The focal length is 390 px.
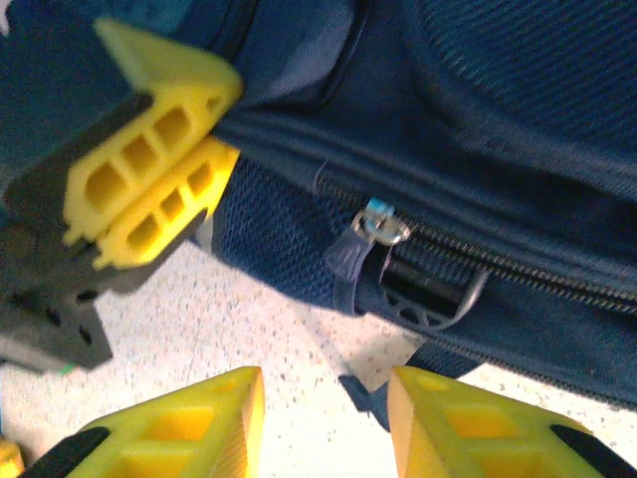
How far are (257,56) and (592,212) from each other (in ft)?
0.340

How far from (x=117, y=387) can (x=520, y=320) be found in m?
0.337

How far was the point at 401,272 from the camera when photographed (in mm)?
126

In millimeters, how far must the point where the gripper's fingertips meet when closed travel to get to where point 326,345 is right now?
150

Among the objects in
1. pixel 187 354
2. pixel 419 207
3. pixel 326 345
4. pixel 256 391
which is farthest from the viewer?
pixel 187 354

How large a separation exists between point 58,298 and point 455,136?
0.373 feet

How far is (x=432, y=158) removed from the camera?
0.106 metres

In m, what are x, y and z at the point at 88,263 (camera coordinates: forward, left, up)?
(0.100, 0.060, -0.005)

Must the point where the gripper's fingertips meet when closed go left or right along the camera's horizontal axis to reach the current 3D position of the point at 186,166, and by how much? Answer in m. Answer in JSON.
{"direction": "left", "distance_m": 0.040}

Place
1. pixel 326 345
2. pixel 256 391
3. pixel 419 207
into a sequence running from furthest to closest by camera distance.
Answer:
pixel 326 345, pixel 419 207, pixel 256 391

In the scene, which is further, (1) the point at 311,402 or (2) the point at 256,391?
(1) the point at 311,402

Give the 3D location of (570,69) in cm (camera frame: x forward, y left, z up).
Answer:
(8.9, -5.8, 4.0)

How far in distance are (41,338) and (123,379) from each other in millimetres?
266

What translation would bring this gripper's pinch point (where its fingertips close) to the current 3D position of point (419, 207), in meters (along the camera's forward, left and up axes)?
(0.015, -0.026, 0.044)

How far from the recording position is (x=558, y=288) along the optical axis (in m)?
0.101

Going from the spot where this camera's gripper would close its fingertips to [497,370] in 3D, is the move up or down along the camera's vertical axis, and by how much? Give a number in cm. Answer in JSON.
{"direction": "down", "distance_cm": 3.0}

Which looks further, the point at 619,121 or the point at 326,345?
the point at 326,345

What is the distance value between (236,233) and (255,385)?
83 millimetres

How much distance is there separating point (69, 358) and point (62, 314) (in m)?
0.017

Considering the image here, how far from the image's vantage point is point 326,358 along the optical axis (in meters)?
0.240

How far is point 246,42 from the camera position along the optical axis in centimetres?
12.6

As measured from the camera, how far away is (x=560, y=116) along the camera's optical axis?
0.089 meters

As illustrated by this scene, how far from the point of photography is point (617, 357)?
0.105 m

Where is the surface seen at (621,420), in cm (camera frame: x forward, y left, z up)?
(17.1, -13.4, -7.9)

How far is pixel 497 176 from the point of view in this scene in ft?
0.331

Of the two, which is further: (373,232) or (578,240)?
(373,232)

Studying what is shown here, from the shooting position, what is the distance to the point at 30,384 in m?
0.402
